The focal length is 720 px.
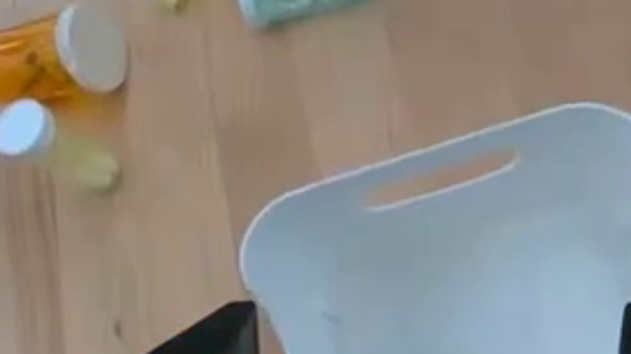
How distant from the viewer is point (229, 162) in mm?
356

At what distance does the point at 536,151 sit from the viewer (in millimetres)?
243

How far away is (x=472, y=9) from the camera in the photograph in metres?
0.34

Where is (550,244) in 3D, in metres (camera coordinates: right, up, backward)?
(0.096, -0.027, -0.287)

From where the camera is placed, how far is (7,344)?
365 millimetres

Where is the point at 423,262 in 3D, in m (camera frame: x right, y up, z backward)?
(0.046, -0.036, -0.304)

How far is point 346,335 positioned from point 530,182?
102 millimetres

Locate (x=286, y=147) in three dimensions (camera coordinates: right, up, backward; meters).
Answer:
(-0.013, 0.014, -0.347)

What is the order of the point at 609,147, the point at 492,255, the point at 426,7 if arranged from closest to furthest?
the point at 609,147, the point at 492,255, the point at 426,7

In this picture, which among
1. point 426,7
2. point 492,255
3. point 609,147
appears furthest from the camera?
point 426,7

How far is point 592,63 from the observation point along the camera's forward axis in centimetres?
31.0

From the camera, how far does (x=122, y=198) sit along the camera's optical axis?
371mm

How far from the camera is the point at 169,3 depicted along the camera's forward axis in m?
0.40

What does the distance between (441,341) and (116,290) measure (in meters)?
0.16

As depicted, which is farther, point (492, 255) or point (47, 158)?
point (47, 158)

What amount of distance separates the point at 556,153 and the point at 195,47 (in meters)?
0.21

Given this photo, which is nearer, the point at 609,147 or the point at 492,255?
the point at 609,147

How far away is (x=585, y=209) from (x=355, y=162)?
105 millimetres

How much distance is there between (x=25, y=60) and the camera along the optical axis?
37.9cm

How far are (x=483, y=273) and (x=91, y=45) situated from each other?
0.23 m

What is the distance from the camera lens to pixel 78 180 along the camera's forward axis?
0.37 metres

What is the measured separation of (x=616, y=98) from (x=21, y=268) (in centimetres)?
29.8
